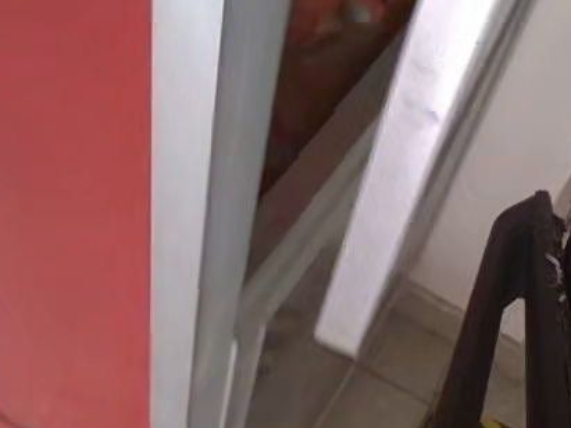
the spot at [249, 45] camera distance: 27.4 centimeters
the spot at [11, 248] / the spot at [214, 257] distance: 9.9 centimeters
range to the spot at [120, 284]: 38.4 centimeters
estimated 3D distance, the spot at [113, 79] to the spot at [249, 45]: 4.6 centimeters
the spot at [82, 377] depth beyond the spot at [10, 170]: 10.6 centimeters
